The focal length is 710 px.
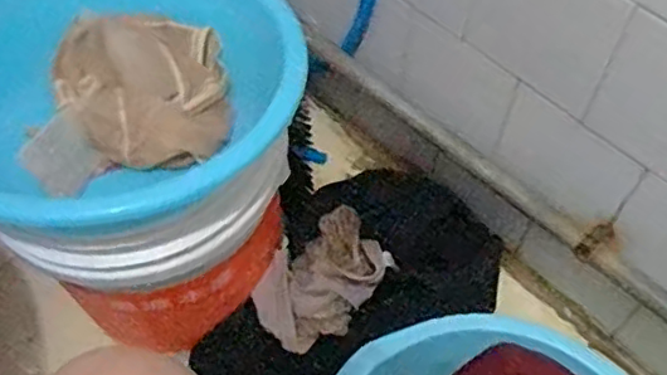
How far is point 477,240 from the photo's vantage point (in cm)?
92.5

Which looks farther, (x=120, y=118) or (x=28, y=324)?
(x=28, y=324)

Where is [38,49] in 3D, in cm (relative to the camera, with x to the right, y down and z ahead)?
(-30.1, -14.0, 71.9)

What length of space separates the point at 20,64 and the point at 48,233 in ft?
0.784

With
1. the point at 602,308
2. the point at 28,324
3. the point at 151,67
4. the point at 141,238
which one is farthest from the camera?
the point at 28,324

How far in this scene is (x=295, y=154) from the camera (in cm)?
105.1

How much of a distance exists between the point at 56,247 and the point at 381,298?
1.482 ft

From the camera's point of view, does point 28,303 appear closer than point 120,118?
No

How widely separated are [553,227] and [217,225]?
0.393m

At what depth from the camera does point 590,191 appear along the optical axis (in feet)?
2.500

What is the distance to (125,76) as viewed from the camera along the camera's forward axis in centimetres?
66.7

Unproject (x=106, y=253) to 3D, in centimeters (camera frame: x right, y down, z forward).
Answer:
(-19.1, 5.5, 58.8)

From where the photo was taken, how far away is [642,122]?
2.147ft

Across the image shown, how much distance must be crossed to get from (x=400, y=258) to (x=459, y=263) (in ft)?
0.245

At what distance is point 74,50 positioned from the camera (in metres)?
0.693

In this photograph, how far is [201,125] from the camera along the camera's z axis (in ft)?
2.203

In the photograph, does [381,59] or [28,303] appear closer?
[381,59]

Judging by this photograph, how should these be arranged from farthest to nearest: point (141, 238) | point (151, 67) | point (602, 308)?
point (602, 308)
point (151, 67)
point (141, 238)

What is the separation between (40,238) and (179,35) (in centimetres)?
27.1

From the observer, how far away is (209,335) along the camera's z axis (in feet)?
2.806

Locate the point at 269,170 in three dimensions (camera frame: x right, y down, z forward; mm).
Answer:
(-59, -15, 648)

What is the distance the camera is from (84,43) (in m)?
0.699

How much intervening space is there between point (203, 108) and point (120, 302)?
0.695ft
